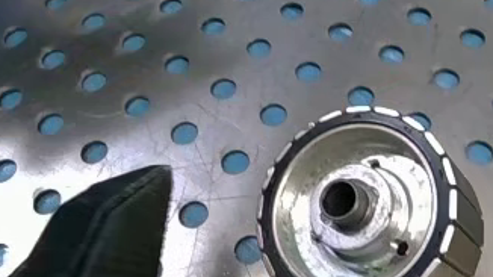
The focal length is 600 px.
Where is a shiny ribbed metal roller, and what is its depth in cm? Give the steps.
Position in the image: (371, 224)
Opposite edges: (262, 194), (481, 238)
Apparent span = √((481 − 262)² + (238 − 194)²) = 223 px
Real span ≈ 4.1 cm
Distance = focal length × real span ÷ apparent span = 600 × 4.1 ÷ 223 = 11.0 cm
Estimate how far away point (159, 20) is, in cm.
16.5
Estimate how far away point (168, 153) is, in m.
0.14
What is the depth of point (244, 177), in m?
0.14
